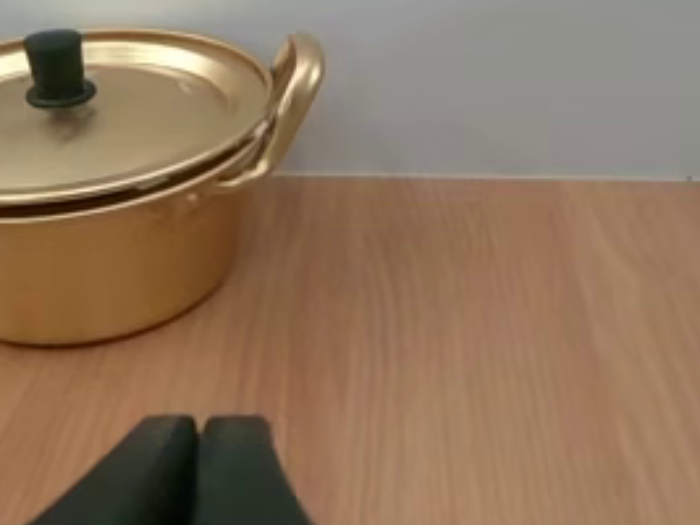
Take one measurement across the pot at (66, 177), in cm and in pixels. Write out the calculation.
Actual size ≈ 12.0 cm
Edge pixels: (48, 32), (48, 345)
Apparent size = 345 - 32 = 313 px
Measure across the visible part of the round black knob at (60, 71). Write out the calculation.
Actual size ≈ 3.0 cm
Edge pixels: (58, 29), (62, 105)
Apparent size = √((62 - 58)² + (105 - 29)²) = 76 px
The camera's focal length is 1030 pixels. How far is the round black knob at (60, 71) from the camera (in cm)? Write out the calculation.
Depth = focal length × actual size / apparent size = 1030 × 3.0 / 76 = 40.7 cm
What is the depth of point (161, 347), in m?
0.39
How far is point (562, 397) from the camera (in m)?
0.35
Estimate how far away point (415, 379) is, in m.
0.37
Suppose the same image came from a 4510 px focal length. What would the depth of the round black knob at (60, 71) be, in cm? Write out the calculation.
Depth = focal length × actual size / apparent size = 4510 × 3.0 / 76 = 178.0 cm
